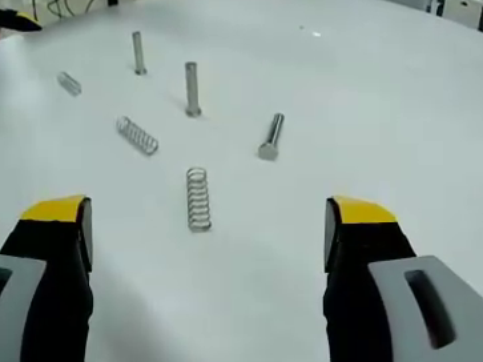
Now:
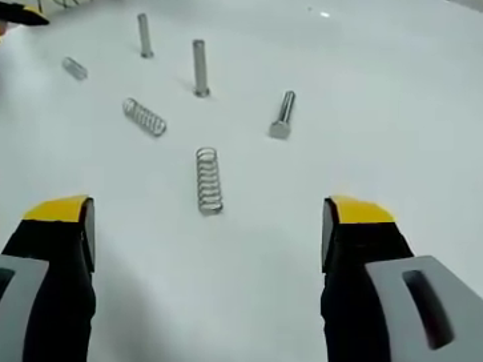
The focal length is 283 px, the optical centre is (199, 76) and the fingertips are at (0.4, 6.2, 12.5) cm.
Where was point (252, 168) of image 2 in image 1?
[241, 187]
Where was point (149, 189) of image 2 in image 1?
[142, 206]
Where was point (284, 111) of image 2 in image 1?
[272, 134]
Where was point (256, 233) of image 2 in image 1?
[244, 250]
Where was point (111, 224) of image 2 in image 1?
[107, 242]
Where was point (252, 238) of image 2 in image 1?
[240, 255]
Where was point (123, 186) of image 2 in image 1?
[117, 202]
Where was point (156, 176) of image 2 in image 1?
[148, 194]
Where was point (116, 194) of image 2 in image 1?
[110, 210]
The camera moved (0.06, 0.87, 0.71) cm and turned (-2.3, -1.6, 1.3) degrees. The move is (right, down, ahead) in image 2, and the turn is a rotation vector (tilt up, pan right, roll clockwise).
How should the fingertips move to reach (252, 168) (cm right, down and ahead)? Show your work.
Match in image 1: (241, 187)
Lens distortion: small
With the camera's turn undone = (241, 187) rotated by (2.3, 1.6, -1.3) degrees = (251, 174)
Disparity in y = 174 − 168 = 6 px, too small to triangulate
Estimated depth ≈ 20.0 cm
Right of the camera ≈ 3.9 cm
Down from the camera ≈ 6.8 cm
From the fingertips = (right, down, depth) − fingertips = (3.9, 6.8, 20.0) − (0.4, 6.2, 12.5) = (3.5, 0.6, 7.5) cm
Is that point where the fingertips would close? no
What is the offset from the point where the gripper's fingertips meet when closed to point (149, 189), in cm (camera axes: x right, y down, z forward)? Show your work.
Match in image 1: (142, 206)
Lens distortion: too large to triangulate
Estimated depth ≈ 18.8 cm
Right of the camera ≈ -3.6 cm
Down from the camera ≈ 8.1 cm
From the fingertips = (right, down, depth) − fingertips = (-3.6, 8.1, 18.8) − (0.4, 6.2, 12.5) = (-4.0, 1.9, 6.3) cm
Is that point where the fingertips would close? no
